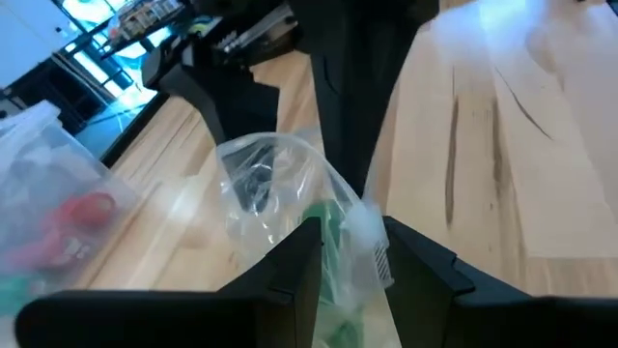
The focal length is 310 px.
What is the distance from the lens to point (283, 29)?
5.82 inches

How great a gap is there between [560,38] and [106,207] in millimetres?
558

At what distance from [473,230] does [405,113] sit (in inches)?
5.79

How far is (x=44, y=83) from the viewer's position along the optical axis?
3823 mm

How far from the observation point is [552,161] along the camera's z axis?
0.697 ft

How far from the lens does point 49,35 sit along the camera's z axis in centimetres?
364.7

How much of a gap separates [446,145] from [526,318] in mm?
247

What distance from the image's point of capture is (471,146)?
0.825 feet

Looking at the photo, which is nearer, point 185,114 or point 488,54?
point 488,54

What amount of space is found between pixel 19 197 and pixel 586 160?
52.4 centimetres

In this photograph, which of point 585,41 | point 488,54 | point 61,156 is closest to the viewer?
point 585,41

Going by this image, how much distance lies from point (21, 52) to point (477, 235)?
4889 mm

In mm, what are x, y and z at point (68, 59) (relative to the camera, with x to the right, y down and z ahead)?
(-3061, -1479, 3878)

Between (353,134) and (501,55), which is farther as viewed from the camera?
(501,55)

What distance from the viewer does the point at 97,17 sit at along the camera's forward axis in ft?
12.487

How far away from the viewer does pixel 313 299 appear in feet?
0.271

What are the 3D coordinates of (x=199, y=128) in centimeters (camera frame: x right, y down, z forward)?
(-18.8, -8.2, 52.2)

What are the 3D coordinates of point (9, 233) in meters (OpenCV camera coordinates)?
(-0.329, 0.061, 0.336)

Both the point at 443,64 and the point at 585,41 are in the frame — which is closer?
the point at 585,41

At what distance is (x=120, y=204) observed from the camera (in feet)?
1.436

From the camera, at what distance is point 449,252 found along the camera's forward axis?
0.075 meters

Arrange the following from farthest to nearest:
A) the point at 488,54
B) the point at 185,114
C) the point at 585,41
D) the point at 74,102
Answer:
1. the point at 74,102
2. the point at 185,114
3. the point at 488,54
4. the point at 585,41

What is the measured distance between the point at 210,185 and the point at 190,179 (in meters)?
0.049
